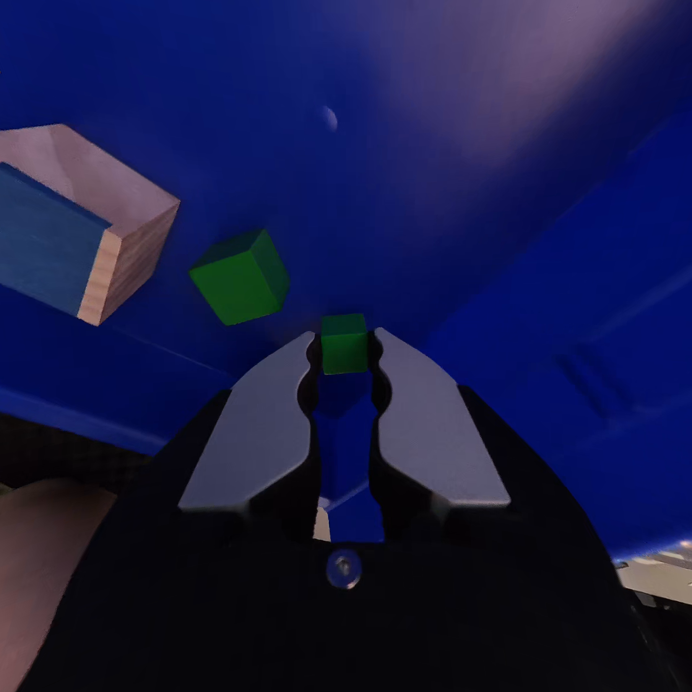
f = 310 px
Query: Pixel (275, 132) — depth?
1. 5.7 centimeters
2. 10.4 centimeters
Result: 2. 10.4 centimeters
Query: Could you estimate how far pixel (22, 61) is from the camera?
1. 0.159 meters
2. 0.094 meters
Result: 2. 0.094 meters
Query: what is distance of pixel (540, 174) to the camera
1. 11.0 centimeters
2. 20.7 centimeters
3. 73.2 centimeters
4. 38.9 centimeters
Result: 1. 11.0 centimeters
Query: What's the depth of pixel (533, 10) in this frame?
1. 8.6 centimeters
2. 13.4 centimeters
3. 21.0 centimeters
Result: 1. 8.6 centimeters
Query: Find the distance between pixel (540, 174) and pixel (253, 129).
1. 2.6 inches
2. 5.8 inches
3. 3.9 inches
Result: 3. 3.9 inches
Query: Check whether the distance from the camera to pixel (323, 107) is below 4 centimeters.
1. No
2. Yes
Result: 1. No
